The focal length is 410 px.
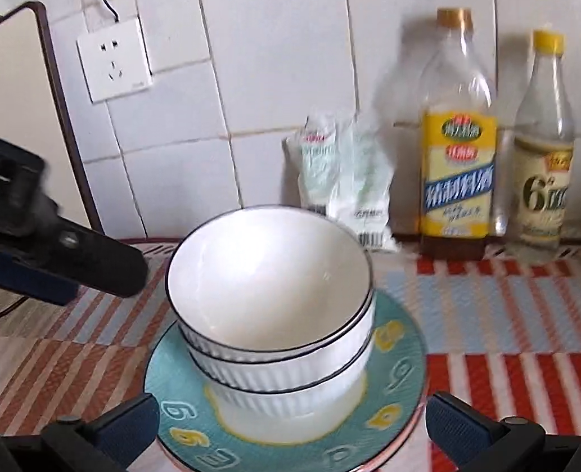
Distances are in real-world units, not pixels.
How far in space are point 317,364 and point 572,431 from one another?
207mm

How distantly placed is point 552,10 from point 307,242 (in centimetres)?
36.7

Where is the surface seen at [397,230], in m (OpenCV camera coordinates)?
(0.126, -0.009, 0.488)

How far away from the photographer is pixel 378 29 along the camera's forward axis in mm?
389

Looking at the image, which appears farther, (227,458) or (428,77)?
(428,77)

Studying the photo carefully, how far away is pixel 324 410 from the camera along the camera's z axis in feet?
0.799

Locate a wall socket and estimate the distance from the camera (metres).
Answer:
(115, 61), 0.442 metres

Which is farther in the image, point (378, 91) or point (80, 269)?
point (378, 91)

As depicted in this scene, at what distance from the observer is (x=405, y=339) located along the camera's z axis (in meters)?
0.286

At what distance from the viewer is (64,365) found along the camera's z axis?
368mm

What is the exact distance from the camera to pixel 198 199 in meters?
0.532

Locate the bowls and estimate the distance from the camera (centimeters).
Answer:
(267, 288), 26.2 centimeters

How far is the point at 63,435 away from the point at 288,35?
42.4cm

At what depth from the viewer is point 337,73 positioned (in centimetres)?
42.3

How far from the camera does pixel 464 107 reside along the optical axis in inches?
14.20

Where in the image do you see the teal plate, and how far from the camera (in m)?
(183, 390), 0.283 m

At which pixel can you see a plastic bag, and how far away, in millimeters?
[346, 176], 446 millimeters

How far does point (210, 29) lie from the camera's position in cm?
41.6

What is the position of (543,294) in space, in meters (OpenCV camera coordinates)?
(0.254, 0.050, 0.365)

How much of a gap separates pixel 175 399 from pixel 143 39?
15.41 inches

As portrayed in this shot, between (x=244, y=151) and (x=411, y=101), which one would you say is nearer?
(x=411, y=101)
